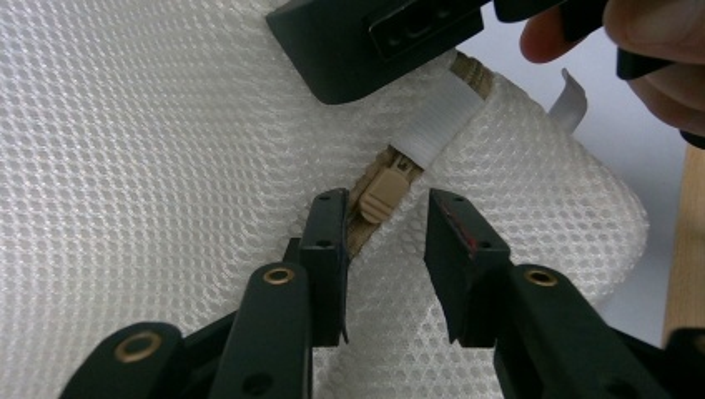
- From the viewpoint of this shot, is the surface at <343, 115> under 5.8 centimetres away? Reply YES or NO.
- NO.
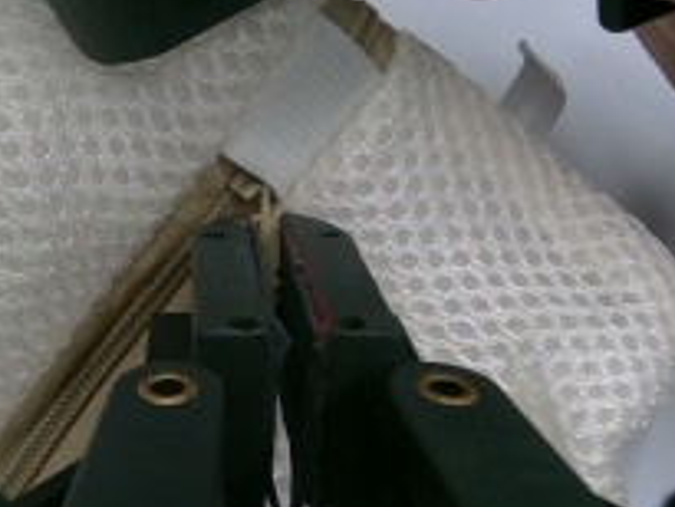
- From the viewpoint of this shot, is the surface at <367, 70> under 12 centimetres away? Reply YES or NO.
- NO.
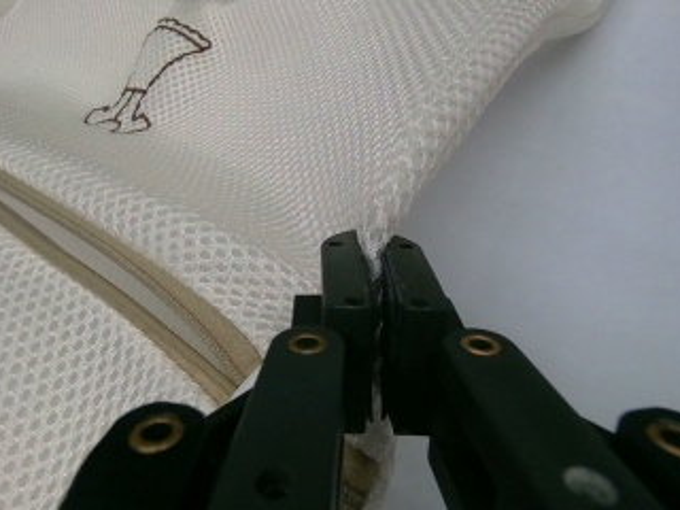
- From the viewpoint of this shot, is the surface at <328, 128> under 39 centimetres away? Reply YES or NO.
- YES.
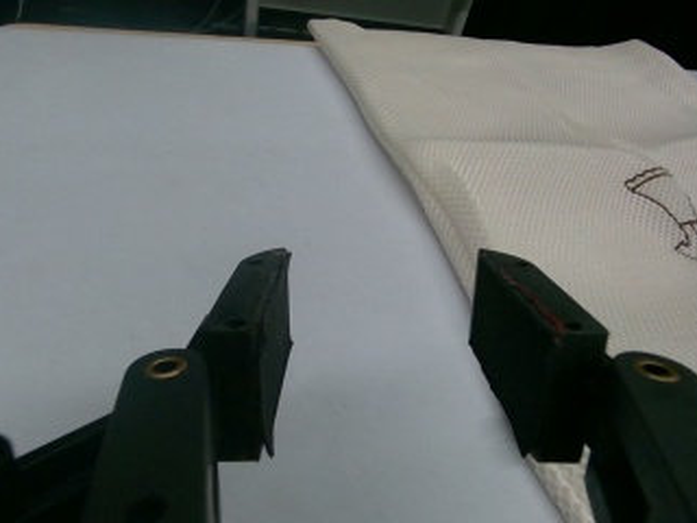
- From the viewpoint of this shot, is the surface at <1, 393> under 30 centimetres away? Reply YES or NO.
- YES.
